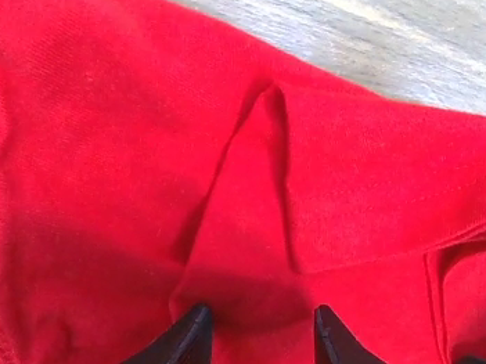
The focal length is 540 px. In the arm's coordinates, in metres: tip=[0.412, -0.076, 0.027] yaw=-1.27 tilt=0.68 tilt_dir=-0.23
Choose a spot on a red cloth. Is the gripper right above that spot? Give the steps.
Red cloth: at (76, 159)
Going straight down, the gripper lands at: (255, 313)
Offset right in the picture ≈ -0.042 m
Offset up in the picture ≈ 0.046 m
Picture right, in the arm's axes = (cos(yaw), sin(yaw)) = (cos(-1.27), sin(-1.27)) = (0.296, -0.955)
Picture up, in the arm's axes = (-sin(yaw), cos(yaw)) = (0.955, 0.296)
Move = offset right × picture right + offset up × picture up = -0.042 × (0.296, -0.955) + 0.046 × (0.955, 0.296) = (0.031, 0.054) m
New position = tip + move = (0.412, -0.076) + (0.031, 0.054) = (0.443, -0.022) m
Length of the move = √(0.031² + 0.054²) = 0.062 m
Lined up (within 0.02 m)? 0.062 ≥ 0.02, so no
